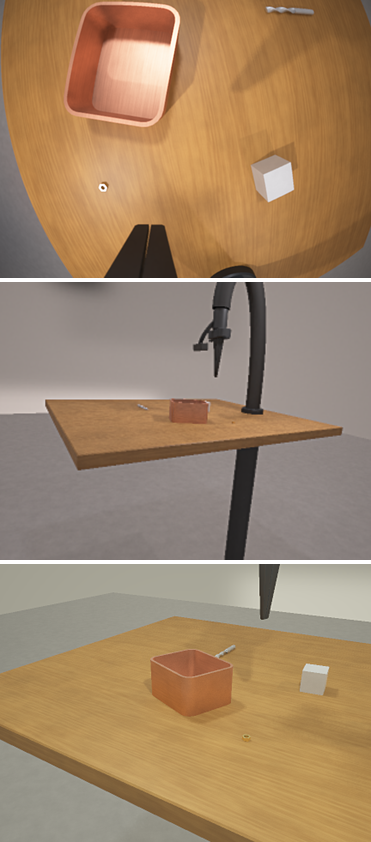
- camera to the bin located at (x=123, y=62) distance pls
A rough figure will do.
- Roughly 20 centimetres.
- Ranking the nut located at (x=101, y=188) and the spot at (x=322, y=208) by distance from the camera, which comes out farther?
- The spot at (x=322, y=208) sits farther back.
- Looking at this photo, what's the depth of the spot at (x=306, y=162)? A rough figure will do.
- Looks like 24 centimetres.
- The spot at (x=7, y=166) is how far from the camera? A rough figure will do.
- Estimated at 98 centimetres.
- Looking at this photo, what's the depth of the block located at (x=273, y=177)? A rough figure will do.
- 20 centimetres from the camera.
- Could you tell me how far apart the bin located at (x=123, y=62) and the block located at (x=273, y=177) really are? A rough figure will do.
- Straight line: 22 centimetres.
